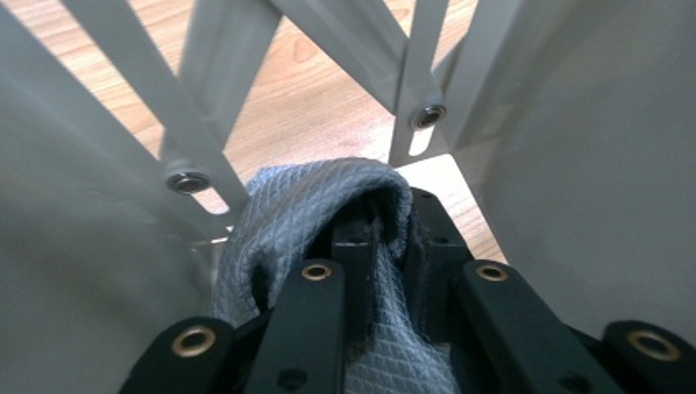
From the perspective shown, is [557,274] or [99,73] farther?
[99,73]

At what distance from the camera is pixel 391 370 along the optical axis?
0.259 ft

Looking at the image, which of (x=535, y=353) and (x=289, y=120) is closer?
(x=535, y=353)

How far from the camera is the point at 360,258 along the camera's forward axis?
0.255 feet

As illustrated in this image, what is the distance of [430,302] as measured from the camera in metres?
0.079

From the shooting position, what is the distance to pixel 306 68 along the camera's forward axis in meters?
0.168

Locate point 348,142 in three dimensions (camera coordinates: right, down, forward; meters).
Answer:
(0.000, -0.024, 0.152)

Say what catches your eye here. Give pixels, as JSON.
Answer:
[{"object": "grey cloth", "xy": [289, 215]}]

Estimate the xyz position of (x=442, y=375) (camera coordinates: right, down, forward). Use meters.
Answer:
(0.020, 0.038, 0.076)

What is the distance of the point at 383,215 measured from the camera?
3.88 inches

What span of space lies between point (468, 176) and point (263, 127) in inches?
3.51

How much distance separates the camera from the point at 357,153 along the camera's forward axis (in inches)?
5.90

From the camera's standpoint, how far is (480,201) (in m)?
0.140

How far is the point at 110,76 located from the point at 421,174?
15.1cm

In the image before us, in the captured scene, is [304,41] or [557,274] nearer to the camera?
[557,274]

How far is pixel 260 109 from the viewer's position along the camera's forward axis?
159 mm

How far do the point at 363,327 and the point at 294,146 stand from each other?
91 mm

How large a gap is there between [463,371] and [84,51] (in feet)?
0.696
